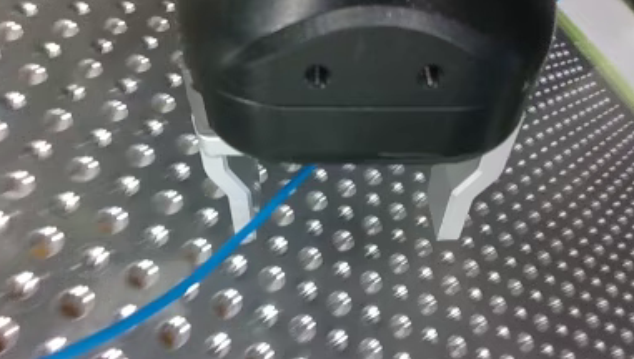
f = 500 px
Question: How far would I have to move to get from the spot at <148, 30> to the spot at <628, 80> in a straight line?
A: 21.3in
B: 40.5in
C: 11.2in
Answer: A: 21.3in

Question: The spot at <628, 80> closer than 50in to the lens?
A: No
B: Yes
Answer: B: Yes

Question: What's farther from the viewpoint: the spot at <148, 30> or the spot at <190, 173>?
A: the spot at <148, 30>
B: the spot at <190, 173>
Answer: A: the spot at <148, 30>

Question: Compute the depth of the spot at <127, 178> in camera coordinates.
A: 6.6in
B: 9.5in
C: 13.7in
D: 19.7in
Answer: A: 6.6in

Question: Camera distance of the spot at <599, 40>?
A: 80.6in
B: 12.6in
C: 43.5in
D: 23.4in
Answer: D: 23.4in

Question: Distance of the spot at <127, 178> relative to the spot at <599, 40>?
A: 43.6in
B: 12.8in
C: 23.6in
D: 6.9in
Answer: C: 23.6in

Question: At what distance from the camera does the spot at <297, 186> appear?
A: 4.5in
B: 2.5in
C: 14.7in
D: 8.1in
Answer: D: 8.1in

